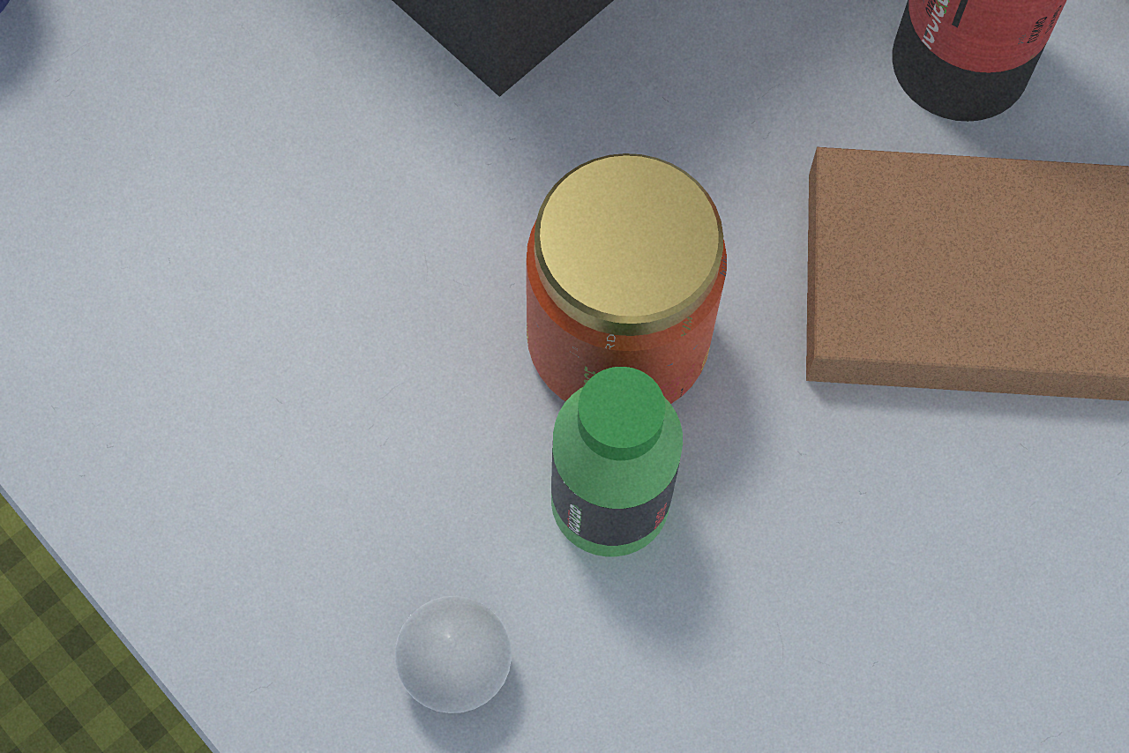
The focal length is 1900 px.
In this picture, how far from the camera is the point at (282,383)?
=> 763 mm
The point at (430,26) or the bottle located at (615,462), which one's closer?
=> the bottle located at (615,462)
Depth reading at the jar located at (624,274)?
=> 679 mm
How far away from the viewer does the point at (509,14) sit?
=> 763 mm
